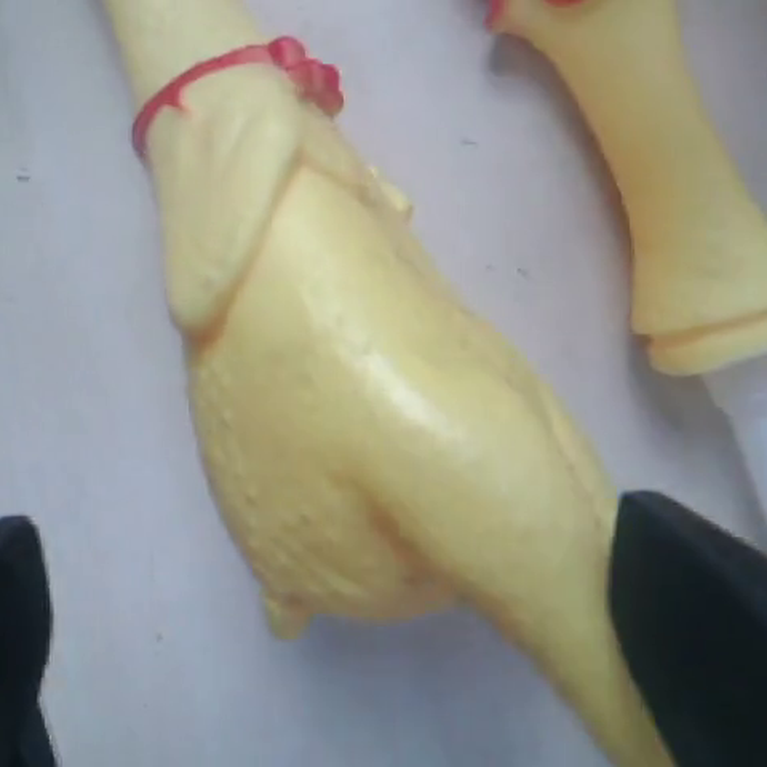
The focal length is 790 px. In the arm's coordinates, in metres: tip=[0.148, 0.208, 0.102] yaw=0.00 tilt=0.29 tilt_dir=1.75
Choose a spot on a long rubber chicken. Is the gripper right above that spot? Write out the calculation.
Long rubber chicken: at (718, 286)
Spot straight below the gripper: (339, 433)
Error right in the picture ≈ 0.097 m
Error up in the picture ≈ 0.046 m
Picture right, in the arm's axes = (cos(yaw), sin(yaw)) = (cos(0.00), sin(0.00)) = (1.000, 0.000)
Picture up, in the arm's axes = (-sin(yaw), cos(yaw)) = (0.000, 1.000)
Move = error right × picture right + error up × picture up = 0.097 × (1.000, 0.000) + 0.046 × (0.000, 1.000) = (0.097, 0.046) m
New position = tip + move = (0.148, 0.208) + (0.097, 0.046) = (0.245, 0.254) m
Distance to move = √(0.097² + 0.046²) = 0.107 m
Lined up (within 0.02 m)? 0.107 ≥ 0.02, so no
